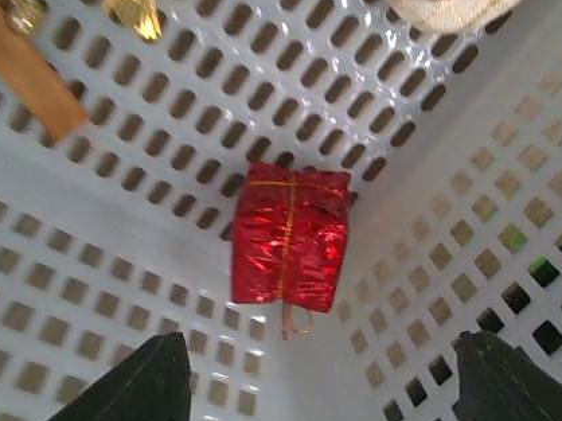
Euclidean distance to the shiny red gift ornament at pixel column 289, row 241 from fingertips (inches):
2.3
